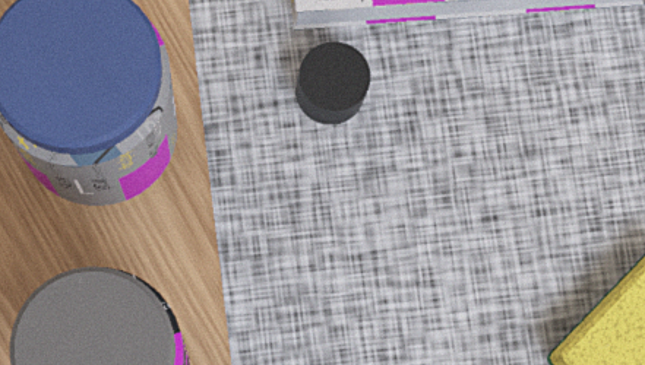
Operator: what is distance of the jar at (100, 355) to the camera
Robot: 41.4 cm.
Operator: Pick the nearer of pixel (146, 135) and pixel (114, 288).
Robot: Pixel (114, 288).
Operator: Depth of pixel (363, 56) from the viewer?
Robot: 57.0 cm.
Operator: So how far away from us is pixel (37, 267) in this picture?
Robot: 56.4 cm.
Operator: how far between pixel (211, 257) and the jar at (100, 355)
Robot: 16.2 cm.
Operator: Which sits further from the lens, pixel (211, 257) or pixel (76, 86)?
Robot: Pixel (211, 257).
